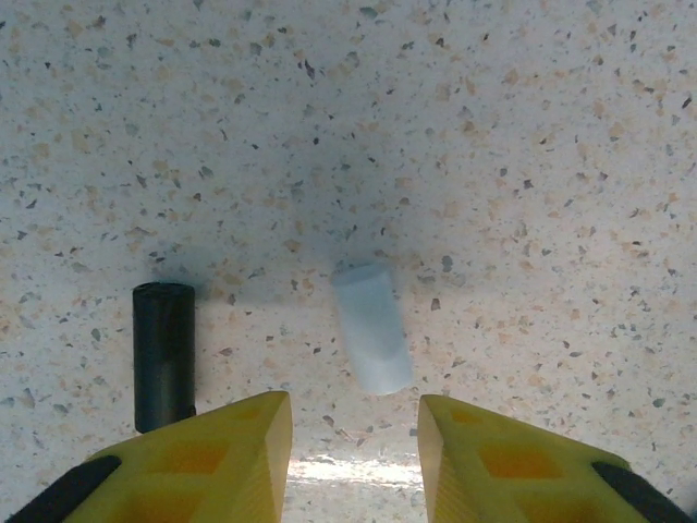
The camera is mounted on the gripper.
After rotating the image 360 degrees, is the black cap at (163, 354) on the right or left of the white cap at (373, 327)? left
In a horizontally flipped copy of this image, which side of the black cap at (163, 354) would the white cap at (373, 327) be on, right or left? left
